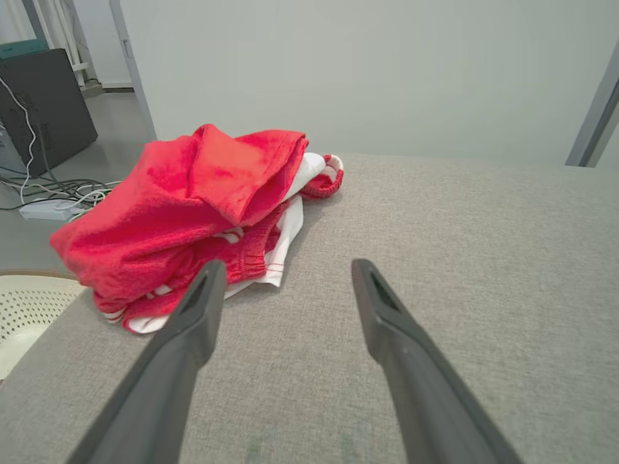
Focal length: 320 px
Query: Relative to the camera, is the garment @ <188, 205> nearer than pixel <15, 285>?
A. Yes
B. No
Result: A
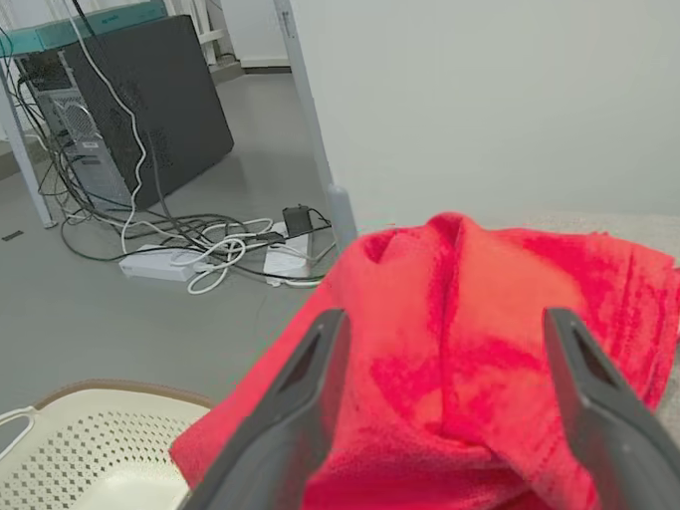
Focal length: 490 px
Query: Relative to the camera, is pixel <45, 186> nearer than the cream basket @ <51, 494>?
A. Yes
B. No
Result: B
